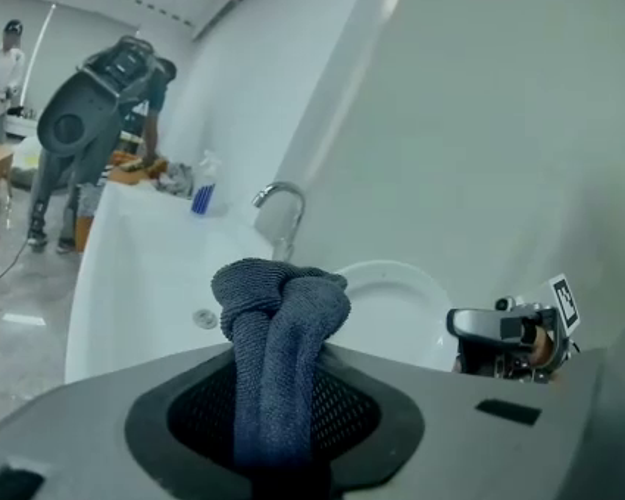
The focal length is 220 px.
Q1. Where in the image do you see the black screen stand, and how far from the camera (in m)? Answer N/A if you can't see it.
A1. N/A

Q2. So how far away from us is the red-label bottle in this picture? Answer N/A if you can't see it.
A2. N/A

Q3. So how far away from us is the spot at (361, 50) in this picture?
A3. 0.728 meters.

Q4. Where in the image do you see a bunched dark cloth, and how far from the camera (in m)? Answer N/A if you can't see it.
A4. (277, 333), 0.083 meters

